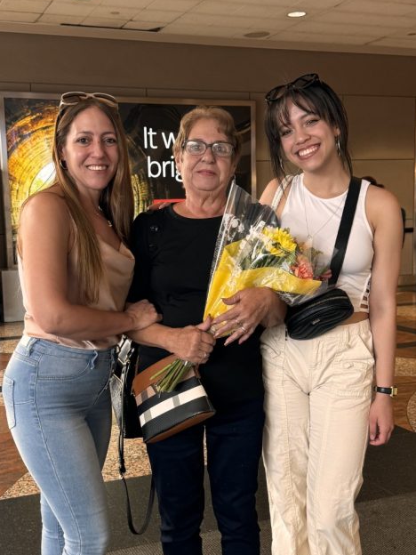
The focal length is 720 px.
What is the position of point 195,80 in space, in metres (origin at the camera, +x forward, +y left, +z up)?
(10.30, 0.19, 2.80)

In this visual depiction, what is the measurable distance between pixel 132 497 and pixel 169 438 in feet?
5.25

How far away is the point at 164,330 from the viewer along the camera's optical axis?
1743mm

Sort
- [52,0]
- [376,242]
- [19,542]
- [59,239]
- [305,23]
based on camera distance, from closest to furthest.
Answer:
[59,239]
[376,242]
[19,542]
[52,0]
[305,23]

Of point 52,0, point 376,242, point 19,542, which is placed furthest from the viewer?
point 52,0

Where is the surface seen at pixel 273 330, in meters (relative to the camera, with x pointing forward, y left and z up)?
(1.96, -0.18, -0.14)

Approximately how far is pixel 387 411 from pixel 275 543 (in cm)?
49

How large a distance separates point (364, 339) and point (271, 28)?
27.8ft

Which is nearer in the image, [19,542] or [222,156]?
[222,156]

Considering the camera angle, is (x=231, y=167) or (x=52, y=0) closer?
(x=231, y=167)

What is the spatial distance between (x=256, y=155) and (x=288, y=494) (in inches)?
357

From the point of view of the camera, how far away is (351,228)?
191 centimetres

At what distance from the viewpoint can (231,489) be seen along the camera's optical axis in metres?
1.89

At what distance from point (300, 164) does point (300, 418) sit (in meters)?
0.68

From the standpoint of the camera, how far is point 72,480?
173 centimetres

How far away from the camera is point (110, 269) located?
179cm

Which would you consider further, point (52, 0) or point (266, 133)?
point (52, 0)

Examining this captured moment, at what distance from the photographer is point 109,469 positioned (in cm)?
376

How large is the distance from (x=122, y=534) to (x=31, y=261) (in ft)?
5.48

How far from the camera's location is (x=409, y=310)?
8.88m

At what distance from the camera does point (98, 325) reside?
167 cm

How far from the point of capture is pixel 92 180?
1770 mm

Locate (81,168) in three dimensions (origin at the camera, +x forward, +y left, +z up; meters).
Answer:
(1.76, 0.31, 0.27)
